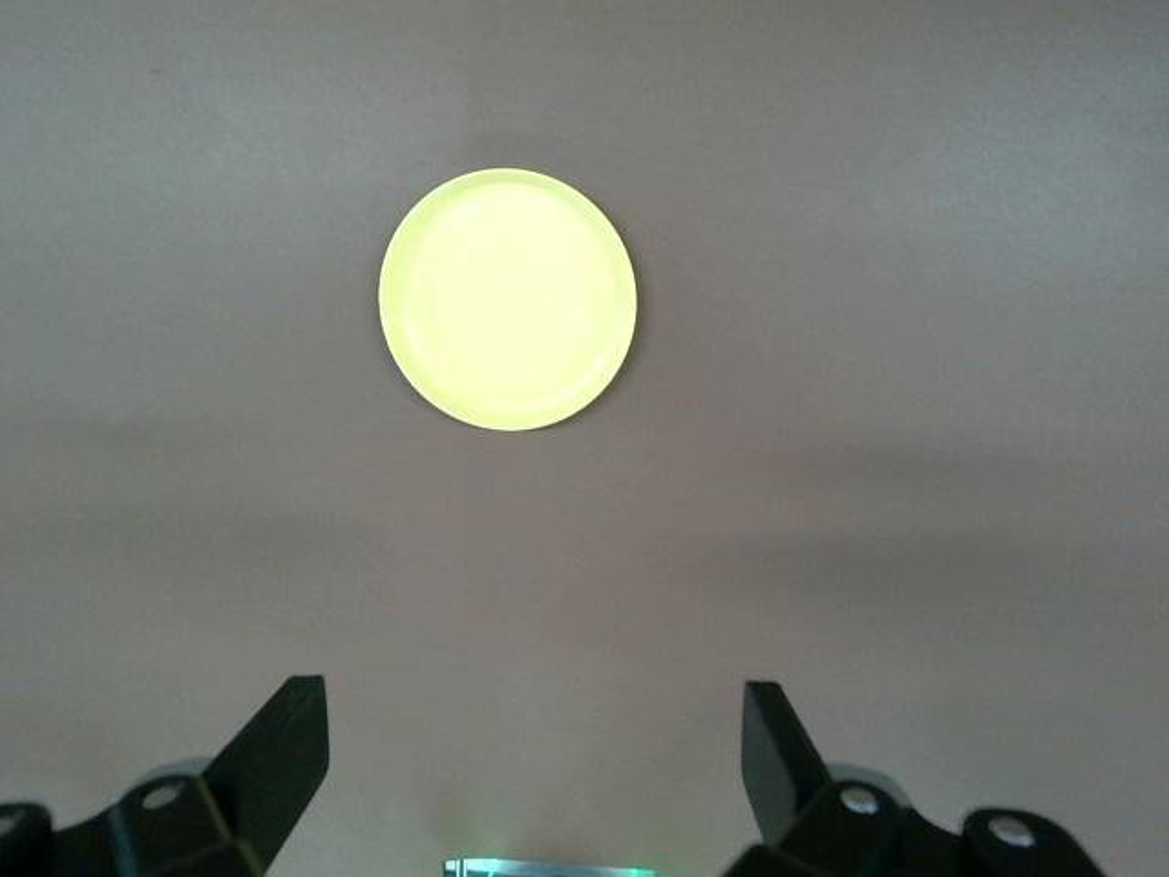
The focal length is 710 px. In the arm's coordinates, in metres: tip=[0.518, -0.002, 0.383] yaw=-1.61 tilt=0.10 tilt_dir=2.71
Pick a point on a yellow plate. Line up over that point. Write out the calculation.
Yellow plate: pixel (508, 293)
Going straight down, the gripper lands at: (589, 414)
Error right in the picture ~ -0.058 m
Error up in the picture ~ 0.090 m
Picture right, in the arm's axes = (cos(yaw), sin(yaw)) = (cos(-1.61), sin(-1.61)) = (-0.039, -0.999)
Picture up, in the arm's axes = (-sin(yaw), cos(yaw)) = (0.999, -0.039)
Move = error right * picture right + error up * picture up = -0.058 * (-0.039, -0.999) + 0.090 * (0.999, -0.039) = (0.092, 0.054) m
Target = tip + move = (0.518, -0.002) + (0.092, 0.054) = (0.610, 0.052) m
Distance to move = sqrt(0.092**2 + 0.054**2) = 0.107 m
Lined up before moving (within 0.02 m)? 0.107 >= 0.02, so no
